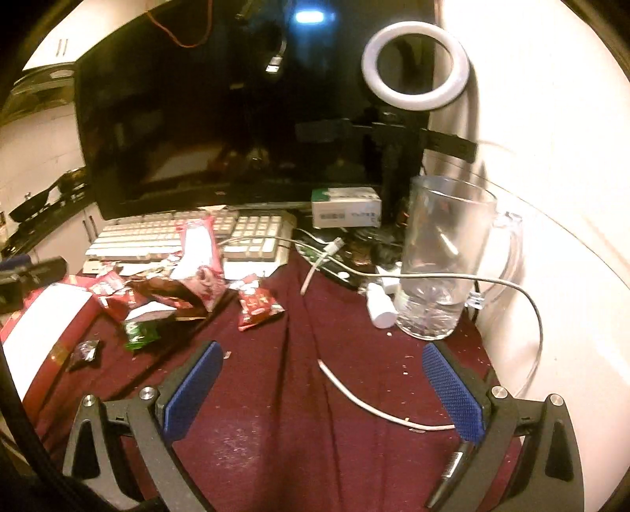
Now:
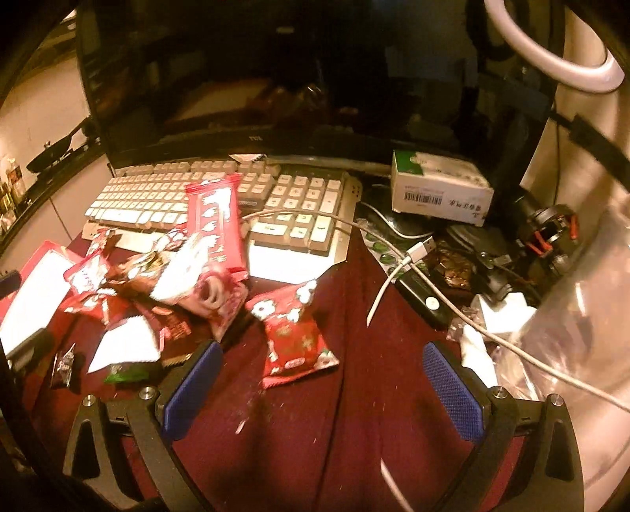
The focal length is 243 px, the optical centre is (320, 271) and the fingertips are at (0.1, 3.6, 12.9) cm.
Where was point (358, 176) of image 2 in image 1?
[293, 212]
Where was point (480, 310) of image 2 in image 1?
[379, 273]
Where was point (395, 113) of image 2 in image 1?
[314, 164]
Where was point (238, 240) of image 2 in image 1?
[217, 257]
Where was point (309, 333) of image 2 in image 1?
[266, 294]
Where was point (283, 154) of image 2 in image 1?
[240, 203]
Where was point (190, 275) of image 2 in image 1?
[190, 272]
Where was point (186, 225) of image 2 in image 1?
[179, 252]
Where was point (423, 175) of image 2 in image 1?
[329, 201]
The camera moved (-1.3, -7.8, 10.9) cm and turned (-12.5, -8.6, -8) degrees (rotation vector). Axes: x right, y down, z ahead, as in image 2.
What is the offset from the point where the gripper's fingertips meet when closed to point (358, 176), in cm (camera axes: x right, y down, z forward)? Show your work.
Same point in image 1: (293, 212)
Lens distortion: too large to triangulate
Depth by eye ≈ 28.5 cm
Right of the camera ≈ 4.7 cm
Down from the camera ≈ -11.9 cm
From the fingertips = (right, down, depth) − fingertips = (4.7, -11.9, 28.5) − (0.1, 3.6, 12.9) = (4.6, -15.5, 15.6) cm
Between the fingers? no
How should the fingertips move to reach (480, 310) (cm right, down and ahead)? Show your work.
Same point in image 1: (379, 273)
Lens distortion: too large to triangulate
Depth by eye ≈ 16.8 cm
Right of the camera ≈ 13.3 cm
Down from the camera ≈ 3.2 cm
From the fingertips = (right, down, depth) − fingertips = (13.3, 3.2, 16.8) − (0.1, 3.6, 12.9) = (13.2, -0.4, 3.9) cm
Between the fingers? no
